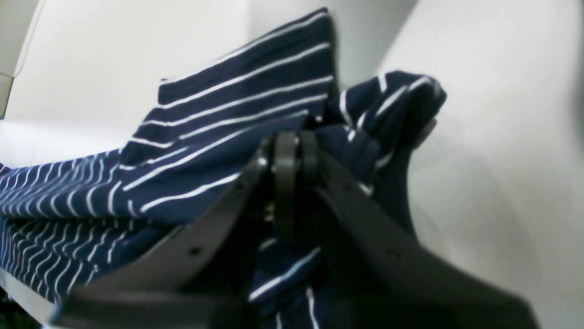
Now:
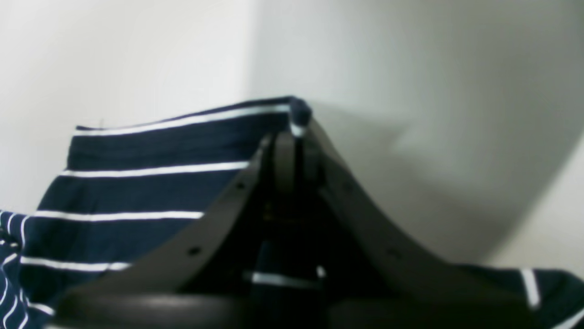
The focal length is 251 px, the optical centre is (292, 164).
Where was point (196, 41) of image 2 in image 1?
[219, 26]
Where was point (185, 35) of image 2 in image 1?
[213, 24]
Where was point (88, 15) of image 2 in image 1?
[156, 28]
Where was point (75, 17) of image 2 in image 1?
[148, 32]
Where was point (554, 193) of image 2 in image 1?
[395, 47]
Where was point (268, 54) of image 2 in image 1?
[258, 22]
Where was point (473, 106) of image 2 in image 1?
[356, 19]
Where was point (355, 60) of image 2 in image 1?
[301, 14]
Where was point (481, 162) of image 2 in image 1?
[362, 43]
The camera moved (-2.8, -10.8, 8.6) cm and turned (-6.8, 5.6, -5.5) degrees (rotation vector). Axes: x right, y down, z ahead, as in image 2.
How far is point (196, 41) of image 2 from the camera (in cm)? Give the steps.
Match in image 1: (219, 26)
Lens distortion: small
With the camera's turn undone = (219, 26) rotated by (6.8, -5.6, 5.5) degrees = (201, -30)
Shift in y = -30 - 41 = -71 px
Pixels from centre = -30 - 164 = -194 px
Depth = (focal length * move down - pixels from centre * move ahead) / shift = (251 * (-10.8) - (-194) * 8.6) / (-71) = (-2710.8 - (-1668.4)) / (-71) = -1042.4 / (-71) = 14.7 cm
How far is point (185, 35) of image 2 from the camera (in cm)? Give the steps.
Match in image 1: (213, 24)
Lens distortion: small
With the camera's turn undone = (213, 24) rotated by (6.8, -5.6, 5.5) degrees = (194, -33)
Shift in y = -33 - 35 = -68 px
Pixels from centre = -33 - 164 = -197 px
Depth = (focal length * move down - pixels from centre * move ahead) / shift = (251 * (-10.8) - (-197) * 8.6) / (-68) = (-2710.8 - (-1694.2)) / (-68) = -1016.6 / (-68) = 15.0 cm
